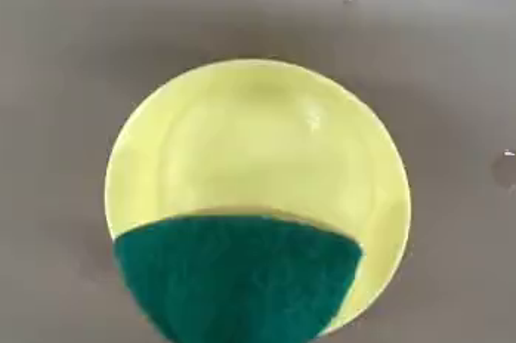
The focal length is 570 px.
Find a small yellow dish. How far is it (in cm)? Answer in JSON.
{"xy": [258, 145], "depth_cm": 24.9}
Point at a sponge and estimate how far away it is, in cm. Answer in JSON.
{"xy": [237, 293], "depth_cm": 12.8}
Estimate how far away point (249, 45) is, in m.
0.24
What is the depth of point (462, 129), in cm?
24.9
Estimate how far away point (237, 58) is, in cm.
24.6
